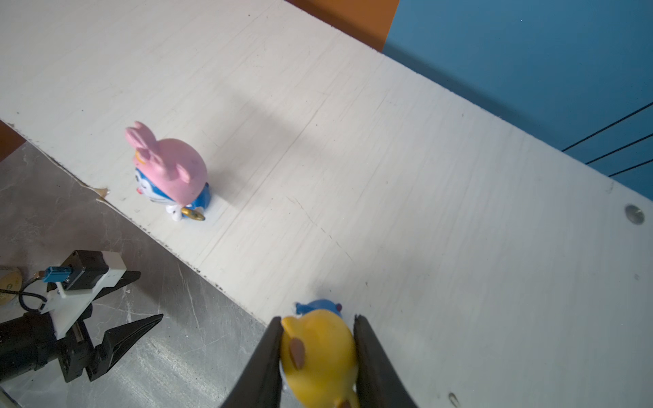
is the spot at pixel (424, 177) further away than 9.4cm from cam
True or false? true
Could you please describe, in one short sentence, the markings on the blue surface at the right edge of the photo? It has a few thin, dark, roughly parallel lines.
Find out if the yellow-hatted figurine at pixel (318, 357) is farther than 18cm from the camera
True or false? false
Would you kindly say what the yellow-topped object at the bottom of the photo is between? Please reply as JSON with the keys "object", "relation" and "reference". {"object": "yellow-topped object", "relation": "between", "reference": "two dark gripper fingers"}
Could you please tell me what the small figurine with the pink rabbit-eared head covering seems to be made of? Glossy plastic or vinyl
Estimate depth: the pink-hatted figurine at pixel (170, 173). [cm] 9.1cm
